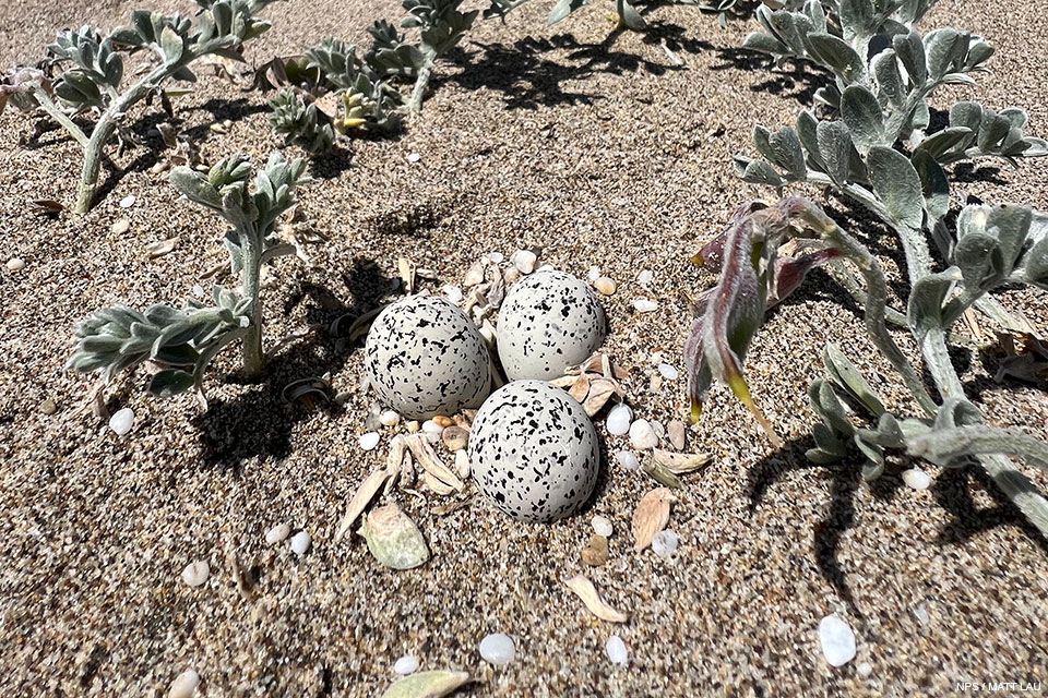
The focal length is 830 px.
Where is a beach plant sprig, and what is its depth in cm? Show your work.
Pixel: (226, 310)
Edge pixels: (108, 380), (296, 159)
Span in pixels = sqrt((296 - 108)^2 + (380 - 159)^2) = 290 px
Physical span ≈ 5.6 cm
Distance = focal length * physical span / span in pixels = 830 * 5.6 / 290 = 16.0 cm
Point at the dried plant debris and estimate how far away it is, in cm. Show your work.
Pixel: (394, 538)
Edge pixels: (369, 514), (420, 564)
Span in pixels = sqrt((420 - 369)^2 + (564 - 514)^2) = 71 px
Physical span ≈ 1.4 cm
Distance = focal length * physical span / span in pixels = 830 * 1.4 / 71 = 16.4 cm
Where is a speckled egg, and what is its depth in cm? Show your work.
Pixel: (534, 452)
Edge pixels: (507, 384), (560, 517)
Span in pixels = sqrt((560 - 507)^2 + (517 - 384)^2) = 143 px
Physical span ≈ 2.7 cm
Distance = focal length * physical span / span in pixels = 830 * 2.7 / 143 = 15.7 cm
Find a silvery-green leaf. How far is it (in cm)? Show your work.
Pixel: (896, 185)
Edge pixels: (877, 146), (918, 229)
Span in pixels = sqrt((918 - 877)^2 + (229 - 146)^2) = 93 px
Physical span ≈ 1.7 cm
Distance = focal length * physical span / span in pixels = 830 * 1.7 / 93 = 15.2 cm
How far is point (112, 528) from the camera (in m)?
0.158
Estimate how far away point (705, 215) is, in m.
0.213
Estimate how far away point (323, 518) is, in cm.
16.1
